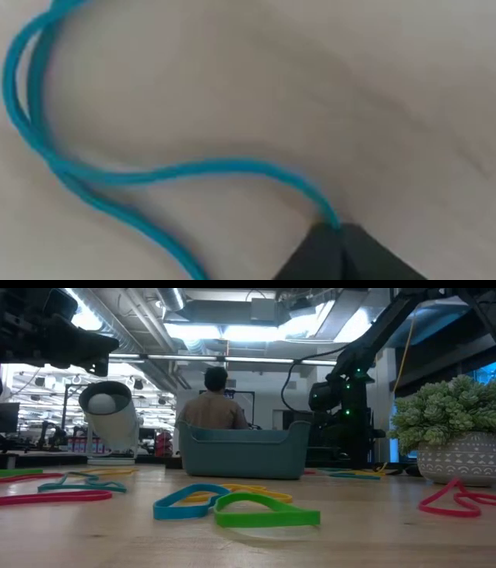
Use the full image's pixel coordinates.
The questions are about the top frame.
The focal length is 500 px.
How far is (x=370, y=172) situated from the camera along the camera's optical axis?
0.09m

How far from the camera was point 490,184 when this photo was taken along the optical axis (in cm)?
9.4

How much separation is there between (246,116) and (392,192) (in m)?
0.03

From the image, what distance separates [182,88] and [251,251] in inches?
1.36

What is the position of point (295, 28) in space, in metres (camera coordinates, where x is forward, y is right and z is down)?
(0.085, 0.008, -0.019)

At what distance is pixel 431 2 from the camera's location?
3.28 inches

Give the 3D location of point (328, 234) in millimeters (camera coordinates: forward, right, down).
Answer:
(93, 15, 18)

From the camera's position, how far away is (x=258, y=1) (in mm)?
84

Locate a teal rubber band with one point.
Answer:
[110,176]

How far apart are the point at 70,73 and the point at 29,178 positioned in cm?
2.2

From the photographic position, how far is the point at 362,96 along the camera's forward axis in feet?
0.29

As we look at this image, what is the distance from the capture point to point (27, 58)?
0.09 meters

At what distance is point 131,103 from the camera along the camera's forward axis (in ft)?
0.29

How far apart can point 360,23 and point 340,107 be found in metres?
0.01

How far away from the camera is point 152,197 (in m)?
0.10
